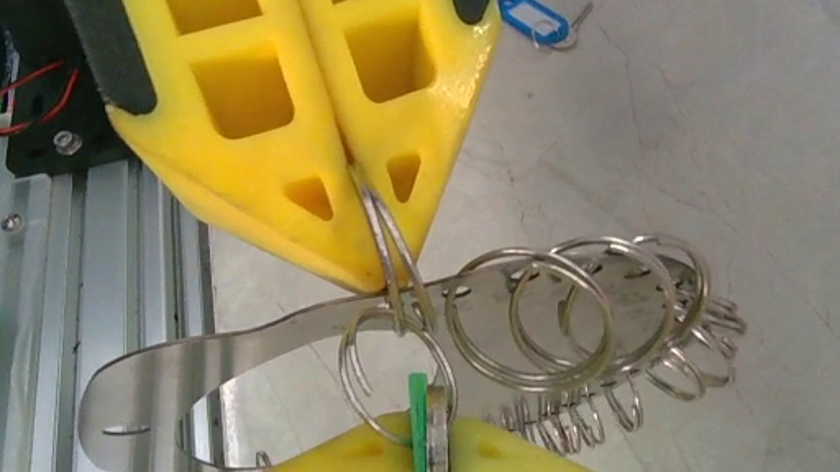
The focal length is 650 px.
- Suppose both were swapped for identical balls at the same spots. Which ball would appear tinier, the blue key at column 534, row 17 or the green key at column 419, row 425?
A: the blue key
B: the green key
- A
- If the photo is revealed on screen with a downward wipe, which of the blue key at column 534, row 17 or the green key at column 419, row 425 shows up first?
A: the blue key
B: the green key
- A
